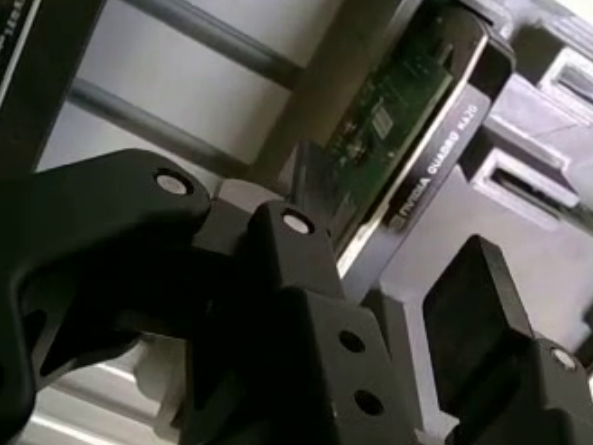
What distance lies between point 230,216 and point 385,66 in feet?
0.326

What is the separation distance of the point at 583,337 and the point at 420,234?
0.082 m

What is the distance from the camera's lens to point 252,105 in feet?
0.806

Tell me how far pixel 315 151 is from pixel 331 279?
0.049 meters

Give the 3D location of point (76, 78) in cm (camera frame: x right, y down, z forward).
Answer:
(-7.2, -4.7, 24.5)

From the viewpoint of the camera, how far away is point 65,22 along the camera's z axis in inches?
8.58

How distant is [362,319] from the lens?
0.093 meters

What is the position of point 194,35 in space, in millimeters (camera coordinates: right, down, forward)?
(-32, -60, 237)

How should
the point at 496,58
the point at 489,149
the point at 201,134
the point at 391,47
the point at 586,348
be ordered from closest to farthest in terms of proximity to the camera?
the point at 496,58 < the point at 391,47 < the point at 489,149 < the point at 201,134 < the point at 586,348

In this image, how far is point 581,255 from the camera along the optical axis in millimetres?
258

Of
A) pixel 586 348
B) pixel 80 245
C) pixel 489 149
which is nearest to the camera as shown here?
pixel 80 245

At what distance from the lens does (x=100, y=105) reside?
0.248 m

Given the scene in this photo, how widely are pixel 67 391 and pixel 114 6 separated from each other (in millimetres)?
158

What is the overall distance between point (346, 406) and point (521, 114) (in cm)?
18.6

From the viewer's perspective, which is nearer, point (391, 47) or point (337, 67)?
point (391, 47)

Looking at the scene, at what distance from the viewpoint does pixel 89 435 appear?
12.25 inches

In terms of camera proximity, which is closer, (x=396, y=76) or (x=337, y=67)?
(x=396, y=76)

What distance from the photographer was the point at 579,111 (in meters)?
0.212

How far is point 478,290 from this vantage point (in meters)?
0.139

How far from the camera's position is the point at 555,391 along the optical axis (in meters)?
0.107

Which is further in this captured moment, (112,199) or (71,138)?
(71,138)

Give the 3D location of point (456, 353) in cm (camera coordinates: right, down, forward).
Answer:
(3.1, 2.5, 13.5)

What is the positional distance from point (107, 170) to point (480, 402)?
2.86 inches
